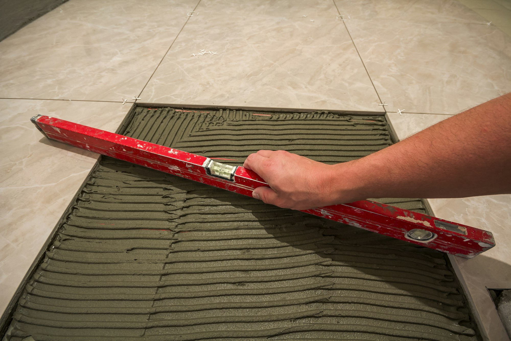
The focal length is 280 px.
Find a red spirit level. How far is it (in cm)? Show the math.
Location: (249, 179)
Edge pixels: (34, 122), (489, 248)
Span in pixels = sqrt((489 - 34)**2 + (248 - 122)**2) = 472 px
Actual span ~ 80.0 cm
Distance from the camera = focal length * actual span / span in pixels = 280 * 80.0 / 472 = 47.5 cm
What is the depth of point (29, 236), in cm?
49.0
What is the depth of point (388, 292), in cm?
44.1
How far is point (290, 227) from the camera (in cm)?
49.8
